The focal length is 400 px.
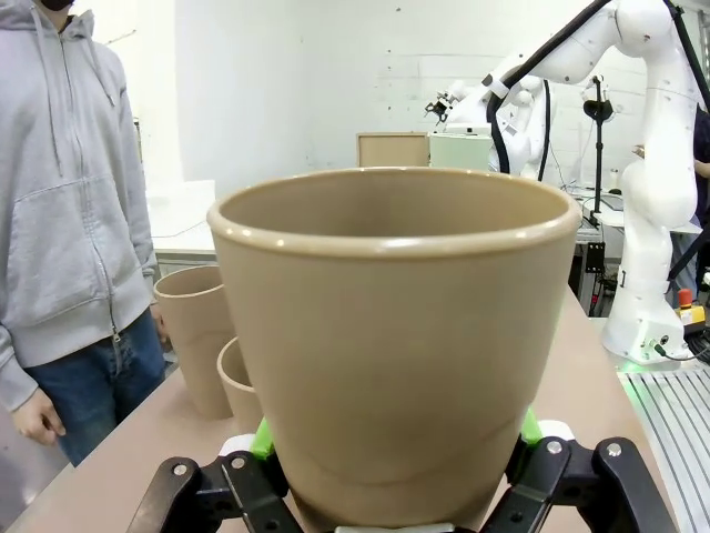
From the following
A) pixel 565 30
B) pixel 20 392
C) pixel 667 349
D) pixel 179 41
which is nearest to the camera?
pixel 20 392

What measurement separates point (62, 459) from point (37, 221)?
1570mm

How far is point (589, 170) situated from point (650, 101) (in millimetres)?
2453

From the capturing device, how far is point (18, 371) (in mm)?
467

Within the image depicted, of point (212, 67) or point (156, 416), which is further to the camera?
point (212, 67)

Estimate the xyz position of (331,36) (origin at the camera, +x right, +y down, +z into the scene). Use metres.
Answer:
(-0.230, -2.132, 3.171)

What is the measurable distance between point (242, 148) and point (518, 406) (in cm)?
249.3

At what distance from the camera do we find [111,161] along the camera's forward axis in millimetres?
632

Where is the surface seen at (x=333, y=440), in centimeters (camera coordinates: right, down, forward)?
(-0.4, 3.1, 7.1)

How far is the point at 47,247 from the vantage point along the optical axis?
0.49 m

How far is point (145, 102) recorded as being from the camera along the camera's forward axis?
164.3 centimetres

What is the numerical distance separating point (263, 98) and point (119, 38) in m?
1.16

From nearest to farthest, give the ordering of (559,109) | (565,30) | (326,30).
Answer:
(565,30) < (559,109) < (326,30)

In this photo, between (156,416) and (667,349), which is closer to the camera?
(156,416)

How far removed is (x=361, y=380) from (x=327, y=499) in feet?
0.14

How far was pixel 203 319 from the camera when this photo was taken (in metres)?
0.38

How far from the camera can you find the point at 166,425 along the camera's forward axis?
406 millimetres

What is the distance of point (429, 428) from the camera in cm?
6.7

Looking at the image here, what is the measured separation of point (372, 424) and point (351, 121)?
3.65m

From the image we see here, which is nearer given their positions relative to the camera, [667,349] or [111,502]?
[111,502]

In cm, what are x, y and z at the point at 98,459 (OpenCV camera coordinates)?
(-28.2, 20.2, 34.0)

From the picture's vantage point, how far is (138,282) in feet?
2.31

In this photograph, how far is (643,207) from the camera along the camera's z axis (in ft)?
2.08
